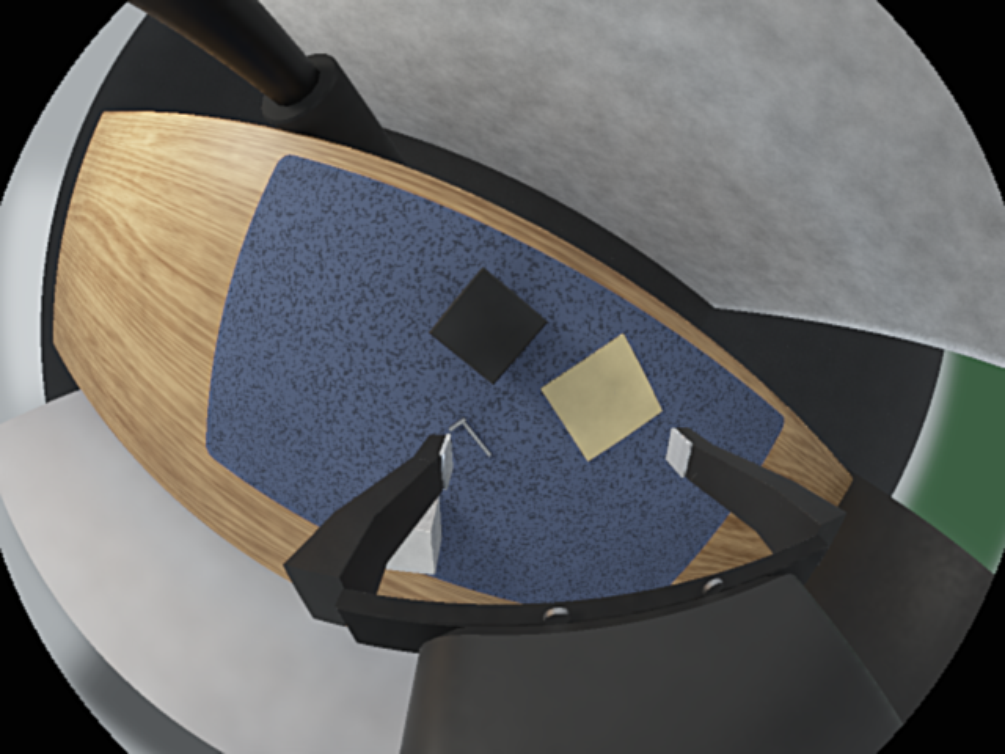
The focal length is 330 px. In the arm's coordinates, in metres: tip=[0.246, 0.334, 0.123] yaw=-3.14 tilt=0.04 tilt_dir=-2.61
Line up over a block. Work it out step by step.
Block: at (487, 325)
Going straight down, the gripper lands at: (529, 372)
Error right in the image ≈ -0.034 m
Error up in the image ≈ 0.045 m
Image right, in the arm's axes = (cos(yaw), sin(yaw)) = (cos(-3.14), sin(-3.14)) = (-1.000, -0.002)
Image up, in the arm's axes = (-sin(yaw), cos(yaw)) = (0.002, -1.000)
Move = error right * image right + error up * image up = -0.034 * (-1.000, -0.002) + 0.045 * (0.002, -1.000) = (0.034, -0.045) m
Target = tip + move = (0.246, 0.334) + (0.034, -0.045) = (0.280, 0.289) m
Length of the move = sqrt(0.034^2 + (-0.045)^2) = 0.056 m
Already lined up (within 0.02 m)? 0.056 >= 0.02, so no
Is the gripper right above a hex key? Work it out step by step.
Hex key: at (471, 432)
Going straight down, the gripper lands at: (529, 372)
Error right in the image ≈ -0.050 m
Error up in the image ≈ -0.052 m
Image right, in the arm's axes = (cos(yaw), sin(yaw)) = (cos(-3.14), sin(-3.14)) = (-1.000, -0.002)
Image up, in the arm's axes = (-sin(yaw), cos(yaw)) = (0.002, -1.000)
Move = error right * image right + error up * image up = -0.050 * (-1.000, -0.002) + (-0.052) * (0.002, -1.000) = (0.050, 0.052) m
Target = tip + move = (0.246, 0.334) + (0.050, 0.052) = (0.296, 0.386) m
Length of the move = sqrt(0.050^2 + 0.052^2) = 0.072 m
Lined up (within 0.02 m)? 0.072 >= 0.02, so no
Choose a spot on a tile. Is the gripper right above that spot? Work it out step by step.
Tile: at (603, 398)
Going straight down, the gripper lands at: (529, 372)
Error right in the image ≈ 0.067 m
Error up in the image ≈ -0.023 m
Image right, in the arm's axes = (cos(yaw), sin(yaw)) = (cos(-3.14), sin(-3.14)) = (-1.000, -0.002)
Image up, in the arm's axes = (-sin(yaw), cos(yaw)) = (0.002, -1.000)
Move = error right * image right + error up * image up = 0.067 * (-1.000, -0.002) + (-0.023) * (0.002, -1.000) = (-0.067, 0.023) m
Target = tip + move = (0.246, 0.334) + (-0.067, 0.023) = (0.179, 0.357) m
Length of the move = sqrt((-0.067)^2 + 0.023^2) = 0.071 m
Lined up (within 0.02 m)? 0.071 >= 0.02, so no
